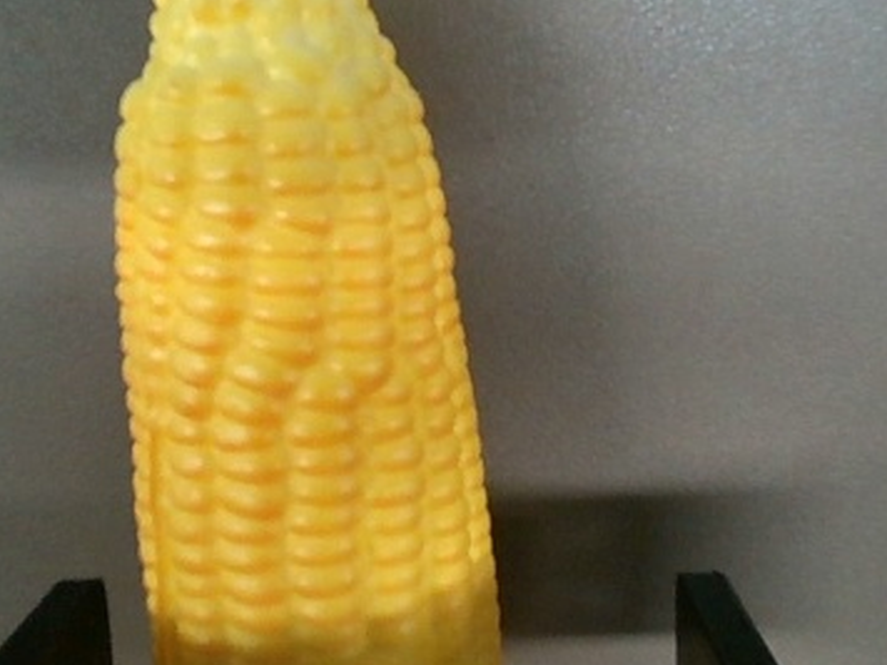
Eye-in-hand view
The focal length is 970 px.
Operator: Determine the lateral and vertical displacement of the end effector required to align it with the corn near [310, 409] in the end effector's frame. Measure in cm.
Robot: 0.7 cm left; 4.6 cm up
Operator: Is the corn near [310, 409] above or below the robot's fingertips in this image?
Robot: above
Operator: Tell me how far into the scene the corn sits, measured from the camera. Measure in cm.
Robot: 11.1 cm
